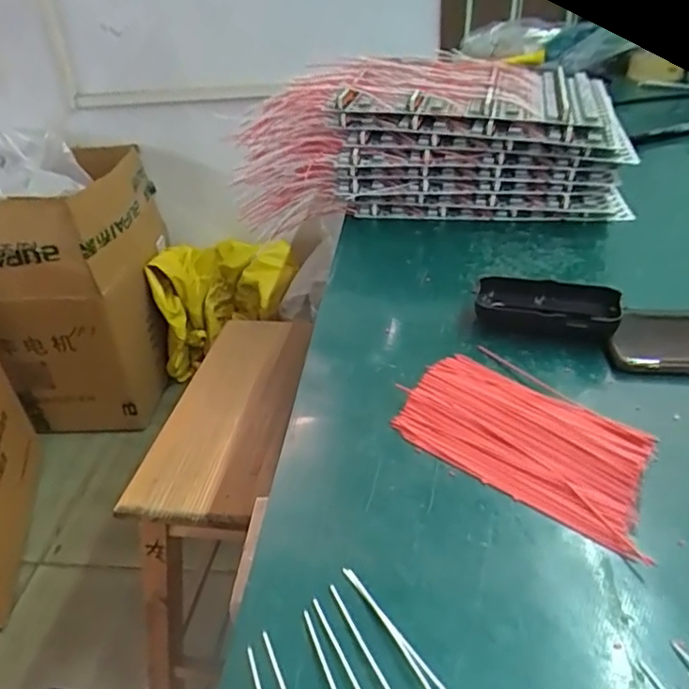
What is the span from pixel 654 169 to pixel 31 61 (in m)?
1.273

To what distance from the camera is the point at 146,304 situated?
1377 mm

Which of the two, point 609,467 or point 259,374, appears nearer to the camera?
point 609,467

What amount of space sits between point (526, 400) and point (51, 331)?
1.141 metres

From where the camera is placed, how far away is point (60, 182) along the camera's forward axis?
1.320 metres

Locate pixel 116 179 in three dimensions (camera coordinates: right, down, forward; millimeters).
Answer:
(-496, -359, 1311)

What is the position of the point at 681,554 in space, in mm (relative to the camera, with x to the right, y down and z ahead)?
(173, 108, 308)

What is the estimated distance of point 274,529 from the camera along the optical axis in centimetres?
33.3

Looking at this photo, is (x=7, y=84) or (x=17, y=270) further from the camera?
(x=7, y=84)

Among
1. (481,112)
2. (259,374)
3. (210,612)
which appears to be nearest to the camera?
(481,112)

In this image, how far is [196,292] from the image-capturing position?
1395 millimetres

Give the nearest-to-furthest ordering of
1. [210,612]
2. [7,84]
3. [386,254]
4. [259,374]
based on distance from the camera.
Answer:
1. [386,254]
2. [259,374]
3. [210,612]
4. [7,84]

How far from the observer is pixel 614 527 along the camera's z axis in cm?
31.7

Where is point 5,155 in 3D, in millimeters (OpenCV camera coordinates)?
(-759, -423, 1345)

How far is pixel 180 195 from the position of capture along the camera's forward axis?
4.685 feet

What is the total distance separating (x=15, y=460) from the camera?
46.93 inches

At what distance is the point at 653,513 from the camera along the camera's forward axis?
332 mm

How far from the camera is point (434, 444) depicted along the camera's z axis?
0.370 m

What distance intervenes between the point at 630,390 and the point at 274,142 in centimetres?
48.3

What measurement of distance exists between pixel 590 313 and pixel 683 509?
176 mm

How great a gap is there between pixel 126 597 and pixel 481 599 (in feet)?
3.275

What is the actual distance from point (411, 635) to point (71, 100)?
1.447m

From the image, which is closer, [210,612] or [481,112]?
[481,112]
